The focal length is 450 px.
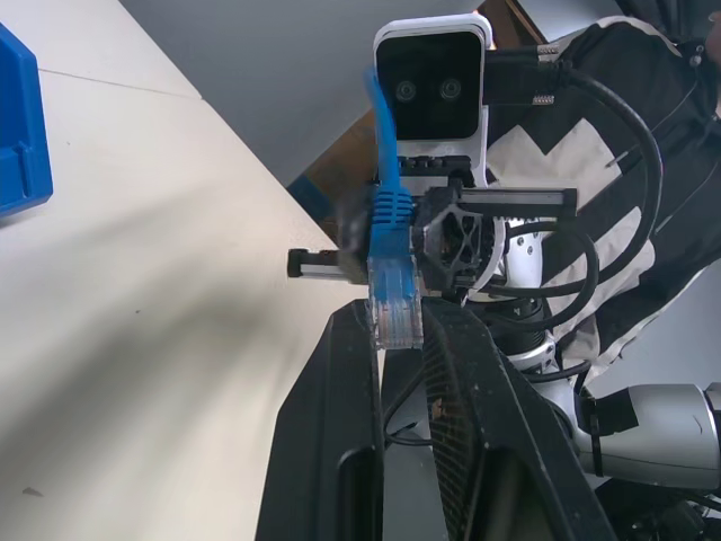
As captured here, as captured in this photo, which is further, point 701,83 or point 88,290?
point 701,83

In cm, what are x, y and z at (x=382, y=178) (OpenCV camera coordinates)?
(0.6, -2.6, 12.4)

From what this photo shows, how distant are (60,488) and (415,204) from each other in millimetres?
167

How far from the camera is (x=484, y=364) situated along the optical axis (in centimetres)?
7.1

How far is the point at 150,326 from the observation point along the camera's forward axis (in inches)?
9.93

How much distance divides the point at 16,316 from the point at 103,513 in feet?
0.304

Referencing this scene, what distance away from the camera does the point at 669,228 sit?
2.687 ft

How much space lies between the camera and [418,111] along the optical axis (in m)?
0.180

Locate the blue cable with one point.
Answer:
[394, 293]

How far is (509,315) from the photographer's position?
0.295 meters

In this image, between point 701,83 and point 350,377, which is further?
point 701,83

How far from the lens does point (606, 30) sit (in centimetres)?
82.9

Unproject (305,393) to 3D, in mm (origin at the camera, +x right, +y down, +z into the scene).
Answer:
(-8, 18, 67)

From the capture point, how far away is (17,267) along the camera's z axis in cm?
20.6

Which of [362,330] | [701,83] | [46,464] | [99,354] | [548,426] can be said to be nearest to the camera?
[548,426]

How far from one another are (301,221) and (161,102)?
0.219m

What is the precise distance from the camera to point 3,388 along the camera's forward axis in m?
0.170

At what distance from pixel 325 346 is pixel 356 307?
0.66 inches
